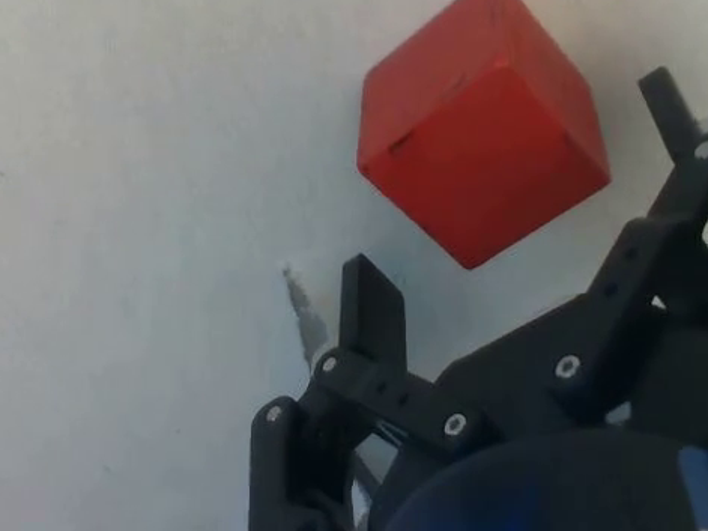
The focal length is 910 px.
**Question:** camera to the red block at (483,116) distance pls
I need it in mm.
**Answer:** 229 millimetres

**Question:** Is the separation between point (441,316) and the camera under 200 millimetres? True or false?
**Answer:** false

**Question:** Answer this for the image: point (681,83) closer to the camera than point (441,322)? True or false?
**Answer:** true

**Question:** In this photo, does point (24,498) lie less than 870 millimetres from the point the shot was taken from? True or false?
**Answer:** true

